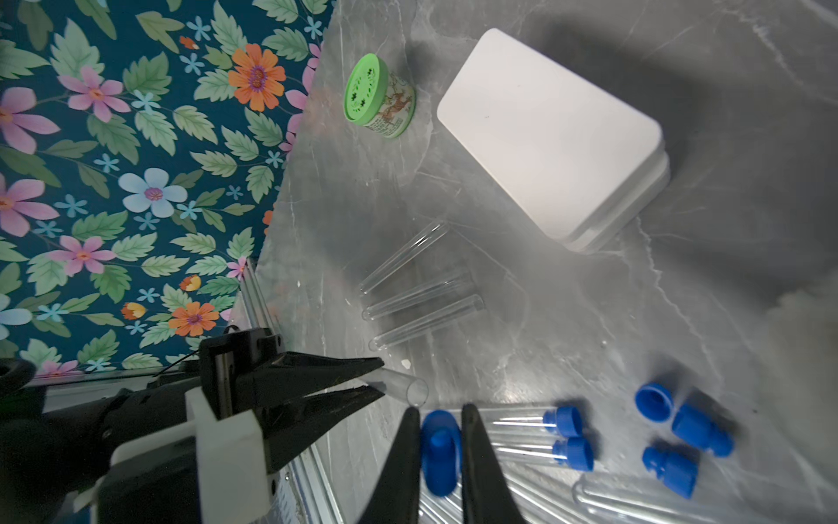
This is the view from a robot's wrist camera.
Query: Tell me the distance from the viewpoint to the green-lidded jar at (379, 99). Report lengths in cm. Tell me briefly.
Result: The distance between the lens and the green-lidded jar at (379, 99) is 29.7 centimetres.
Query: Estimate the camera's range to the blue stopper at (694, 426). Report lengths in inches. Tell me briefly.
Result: The blue stopper at (694, 426) is at a depth of 5.4 inches.
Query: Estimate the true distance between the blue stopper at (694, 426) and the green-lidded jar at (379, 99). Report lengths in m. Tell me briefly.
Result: Between the blue stopper at (694, 426) and the green-lidded jar at (379, 99), the distance is 0.325 metres.
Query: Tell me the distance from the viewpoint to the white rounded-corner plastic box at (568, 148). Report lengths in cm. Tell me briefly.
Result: Measured from the camera, the white rounded-corner plastic box at (568, 148) is 15.3 centimetres away.
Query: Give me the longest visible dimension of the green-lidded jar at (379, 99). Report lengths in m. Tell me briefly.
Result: The object referred to as the green-lidded jar at (379, 99) is roughly 0.080 metres long.
